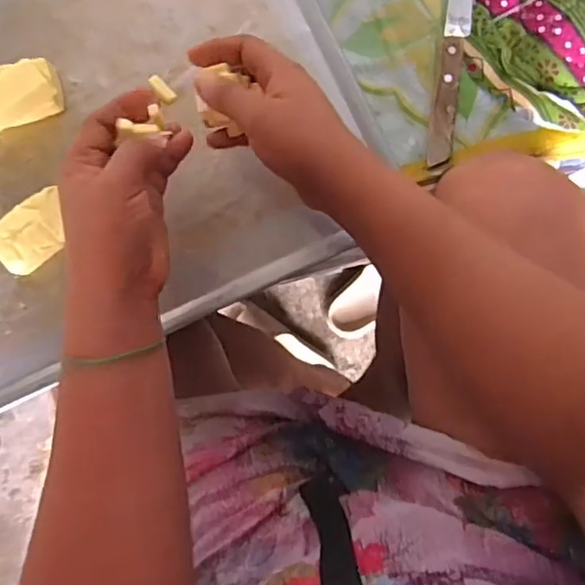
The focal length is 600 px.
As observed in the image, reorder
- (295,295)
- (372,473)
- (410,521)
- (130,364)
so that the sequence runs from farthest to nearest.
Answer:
1. (295,295)
2. (372,473)
3. (410,521)
4. (130,364)

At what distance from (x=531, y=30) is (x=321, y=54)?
163 millimetres

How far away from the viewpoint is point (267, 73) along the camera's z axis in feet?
1.190

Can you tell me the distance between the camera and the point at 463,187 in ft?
1.321

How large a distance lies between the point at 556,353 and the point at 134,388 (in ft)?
0.768

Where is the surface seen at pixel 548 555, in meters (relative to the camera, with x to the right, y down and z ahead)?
(0.154, 0.154, 0.372)

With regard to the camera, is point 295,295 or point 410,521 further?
point 295,295

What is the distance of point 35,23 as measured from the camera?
0.479 metres

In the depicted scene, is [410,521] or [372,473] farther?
[372,473]

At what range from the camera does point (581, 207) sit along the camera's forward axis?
373 millimetres

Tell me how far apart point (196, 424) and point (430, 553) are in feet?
0.685

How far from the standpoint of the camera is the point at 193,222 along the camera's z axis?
0.462 m

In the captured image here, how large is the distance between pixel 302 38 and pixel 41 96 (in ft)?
0.676

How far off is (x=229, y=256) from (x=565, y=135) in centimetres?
27.5

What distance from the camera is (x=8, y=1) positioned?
0.479m

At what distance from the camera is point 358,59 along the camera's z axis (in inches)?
17.81

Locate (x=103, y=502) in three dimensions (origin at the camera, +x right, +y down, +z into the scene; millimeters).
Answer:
(-100, 110, 344)

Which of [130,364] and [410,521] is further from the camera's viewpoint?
[410,521]

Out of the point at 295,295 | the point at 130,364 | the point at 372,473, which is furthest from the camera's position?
the point at 295,295

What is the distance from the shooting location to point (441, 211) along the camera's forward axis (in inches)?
12.75

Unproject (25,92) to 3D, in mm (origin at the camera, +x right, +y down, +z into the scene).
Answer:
(-201, -153, 444)

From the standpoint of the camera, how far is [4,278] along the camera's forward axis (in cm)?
47.5

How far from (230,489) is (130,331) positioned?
0.617ft
